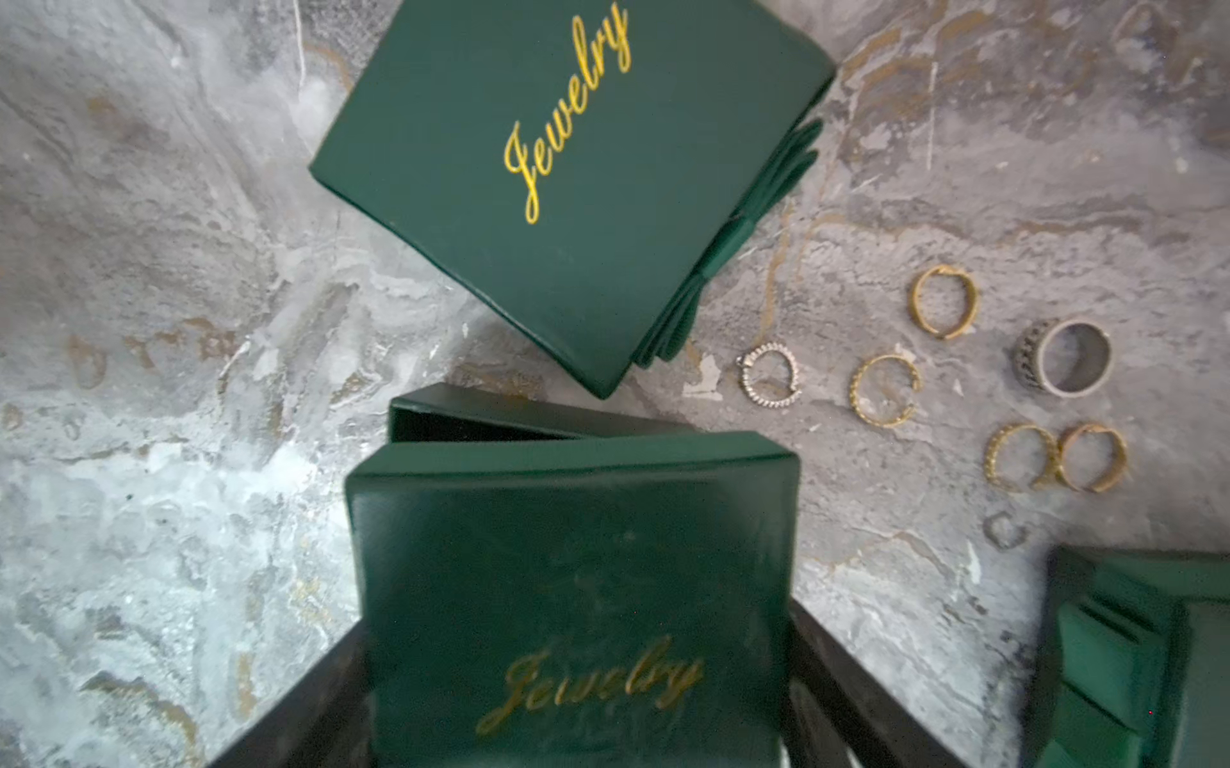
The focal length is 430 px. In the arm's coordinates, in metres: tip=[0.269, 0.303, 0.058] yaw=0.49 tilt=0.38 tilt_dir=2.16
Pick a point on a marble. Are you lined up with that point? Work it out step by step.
Marble: at (220, 321)
Going straight down, the gripper lands at: (599, 531)
Error right in the picture ≈ -0.122 m
Error up in the picture ≈ 0.064 m
Picture right, in the arm's axes = (cos(yaw), sin(yaw)) = (cos(0.49), sin(0.49)) = (0.882, 0.471)
Picture up, in the arm's axes = (-sin(yaw), cos(yaw)) = (-0.471, 0.882)
Move = error right · picture right + error up · picture up = -0.122 · (0.882, 0.471) + 0.064 · (-0.471, 0.882) = (-0.138, -0.001) m
New position = tip + move = (0.269, 0.303) + (-0.138, -0.001) = (0.131, 0.302) m
Distance to move = √((-0.138)² + (-0.001)²) = 0.138 m
Lined up (within 0.02 m)? 0.138 ≥ 0.02, so no
